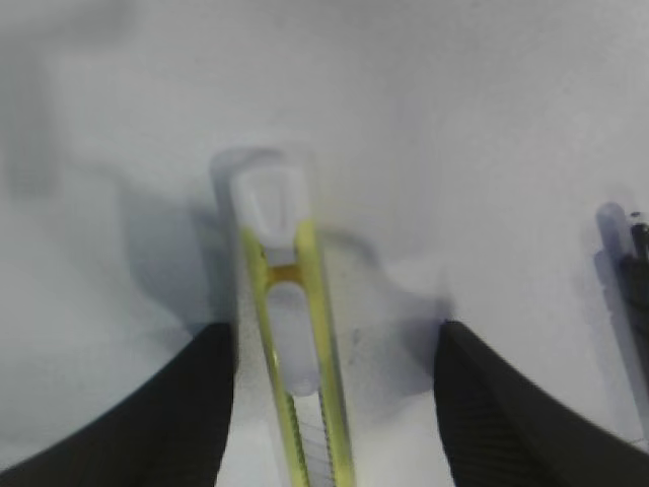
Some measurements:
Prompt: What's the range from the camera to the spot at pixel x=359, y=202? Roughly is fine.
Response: 11 centimeters.

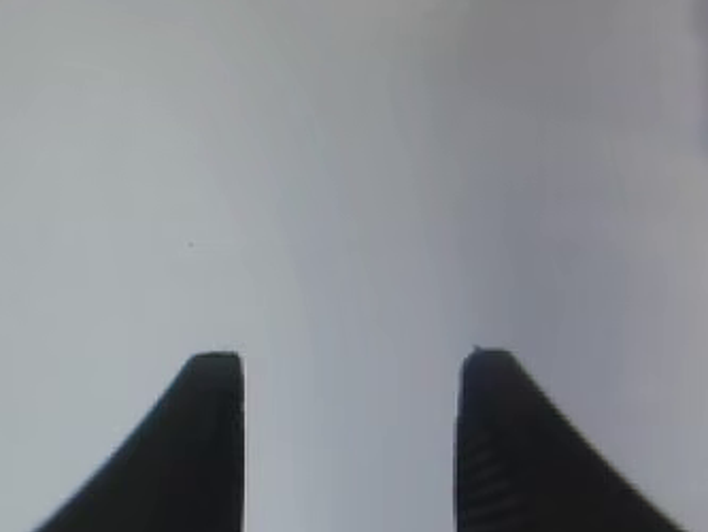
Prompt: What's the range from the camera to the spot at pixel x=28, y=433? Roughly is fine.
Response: 39 centimeters.

